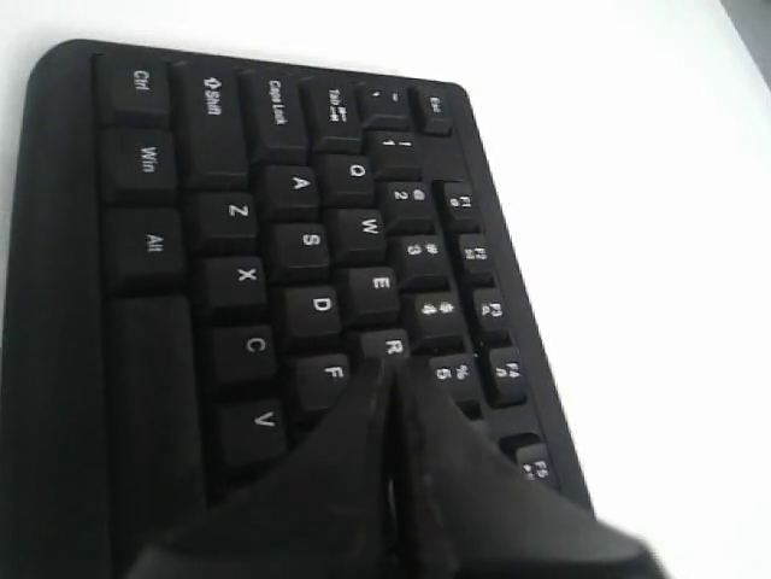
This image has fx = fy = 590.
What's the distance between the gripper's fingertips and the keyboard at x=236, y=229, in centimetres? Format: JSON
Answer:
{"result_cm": 7.0}
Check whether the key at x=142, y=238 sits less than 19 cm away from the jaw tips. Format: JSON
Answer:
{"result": true}
